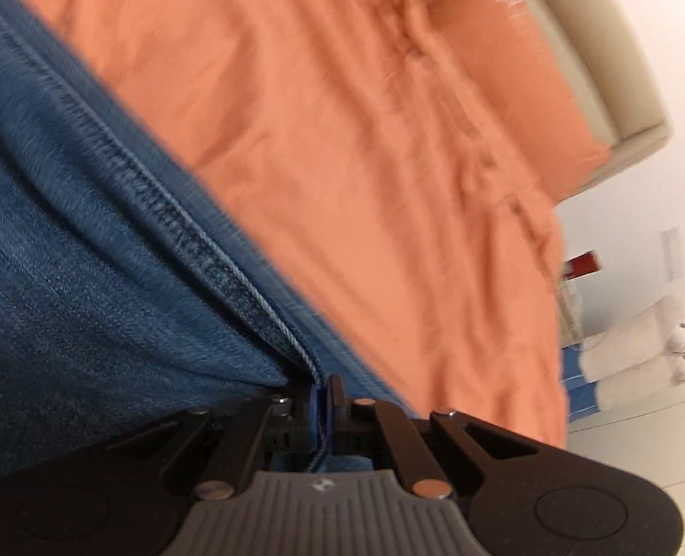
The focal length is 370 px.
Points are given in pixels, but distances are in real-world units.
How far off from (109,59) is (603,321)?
1.926m

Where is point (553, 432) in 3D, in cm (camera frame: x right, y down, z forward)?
(30.3, 21.5, 42.6)

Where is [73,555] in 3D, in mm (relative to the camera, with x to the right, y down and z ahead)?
(-38, 39, 30)

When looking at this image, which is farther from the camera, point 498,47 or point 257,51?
point 498,47

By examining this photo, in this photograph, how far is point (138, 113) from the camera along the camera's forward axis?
0.506 ft

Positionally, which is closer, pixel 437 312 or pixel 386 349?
pixel 386 349

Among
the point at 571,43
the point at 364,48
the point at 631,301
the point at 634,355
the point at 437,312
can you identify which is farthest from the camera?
the point at 631,301

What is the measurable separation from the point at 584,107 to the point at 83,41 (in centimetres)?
122.1

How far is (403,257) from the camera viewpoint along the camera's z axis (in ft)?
0.893

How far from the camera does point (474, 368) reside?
0.293 m

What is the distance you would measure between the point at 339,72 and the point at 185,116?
0.195 meters

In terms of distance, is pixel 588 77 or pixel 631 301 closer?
pixel 588 77

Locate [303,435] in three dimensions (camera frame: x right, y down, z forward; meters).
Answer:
(-0.010, 0.041, 0.088)

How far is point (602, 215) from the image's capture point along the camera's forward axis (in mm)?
1113

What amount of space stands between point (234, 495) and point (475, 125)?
695 mm

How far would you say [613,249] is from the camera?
46.86 inches

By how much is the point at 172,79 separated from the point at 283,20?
0.180m

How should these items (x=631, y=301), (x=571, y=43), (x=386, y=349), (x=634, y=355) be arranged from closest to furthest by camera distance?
(x=386, y=349) < (x=571, y=43) < (x=634, y=355) < (x=631, y=301)

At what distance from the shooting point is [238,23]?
0.778 ft

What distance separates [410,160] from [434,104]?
205 millimetres

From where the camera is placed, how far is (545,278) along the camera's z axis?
66.2 cm

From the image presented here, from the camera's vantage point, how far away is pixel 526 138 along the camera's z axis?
74.0cm

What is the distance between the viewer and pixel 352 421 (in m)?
0.093
